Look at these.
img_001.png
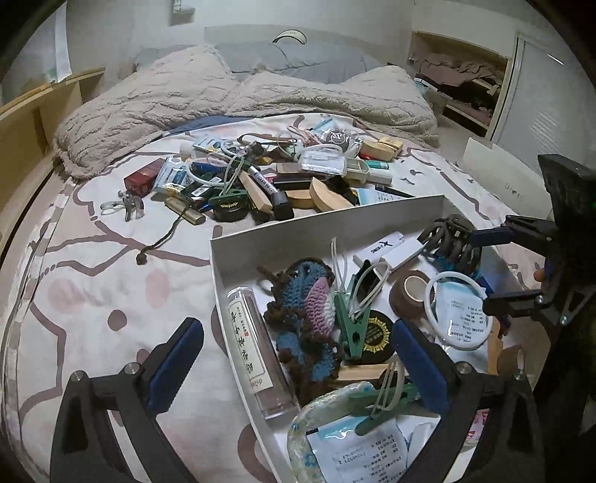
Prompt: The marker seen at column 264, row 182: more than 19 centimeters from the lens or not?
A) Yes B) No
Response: A

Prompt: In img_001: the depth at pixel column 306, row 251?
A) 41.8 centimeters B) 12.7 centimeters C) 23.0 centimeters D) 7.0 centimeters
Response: C

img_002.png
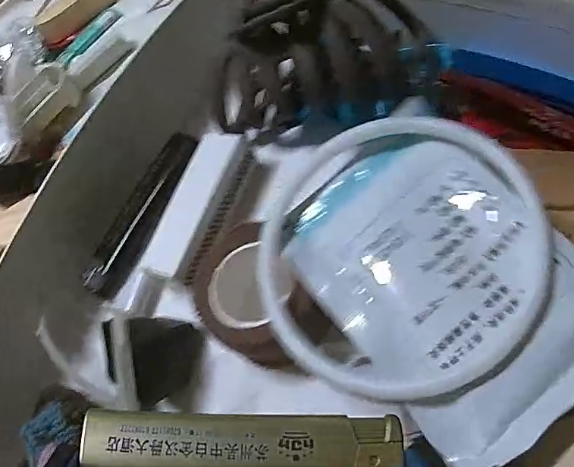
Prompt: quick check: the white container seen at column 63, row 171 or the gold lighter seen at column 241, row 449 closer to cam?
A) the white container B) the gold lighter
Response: B

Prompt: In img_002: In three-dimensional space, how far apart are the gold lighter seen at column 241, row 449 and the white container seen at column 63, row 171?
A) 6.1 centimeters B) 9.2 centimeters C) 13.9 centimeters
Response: C

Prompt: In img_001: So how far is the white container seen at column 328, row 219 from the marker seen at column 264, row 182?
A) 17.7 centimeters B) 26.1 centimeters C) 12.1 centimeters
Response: C

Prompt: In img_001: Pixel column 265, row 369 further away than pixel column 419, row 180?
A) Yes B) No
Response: B

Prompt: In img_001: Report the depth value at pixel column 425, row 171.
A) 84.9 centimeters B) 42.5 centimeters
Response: B

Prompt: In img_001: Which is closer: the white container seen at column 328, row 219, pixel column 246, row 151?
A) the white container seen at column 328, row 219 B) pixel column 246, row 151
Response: A

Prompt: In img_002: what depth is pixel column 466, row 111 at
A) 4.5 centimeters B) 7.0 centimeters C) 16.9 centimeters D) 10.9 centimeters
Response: C

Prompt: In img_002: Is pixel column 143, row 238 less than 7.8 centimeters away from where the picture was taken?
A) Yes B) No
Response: B

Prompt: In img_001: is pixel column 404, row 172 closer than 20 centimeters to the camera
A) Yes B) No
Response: B

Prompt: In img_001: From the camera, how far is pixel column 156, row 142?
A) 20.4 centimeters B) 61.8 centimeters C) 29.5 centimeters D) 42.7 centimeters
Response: D

